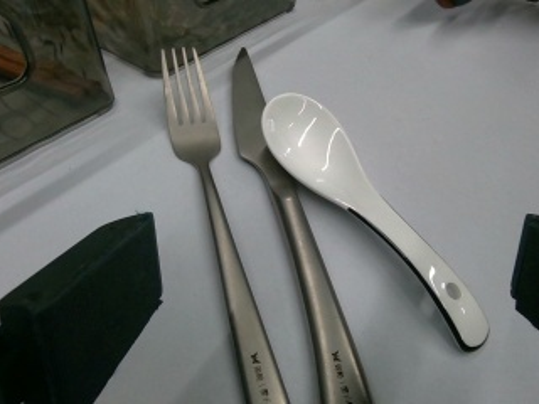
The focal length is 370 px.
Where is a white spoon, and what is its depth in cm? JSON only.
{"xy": [304, 133], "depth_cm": 17.3}
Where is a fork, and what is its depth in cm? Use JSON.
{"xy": [194, 138], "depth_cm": 18.1}
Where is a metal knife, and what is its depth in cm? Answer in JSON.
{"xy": [341, 376], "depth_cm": 11.6}
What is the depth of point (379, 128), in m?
0.211
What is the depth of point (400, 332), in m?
0.134
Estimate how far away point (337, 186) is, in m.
0.160
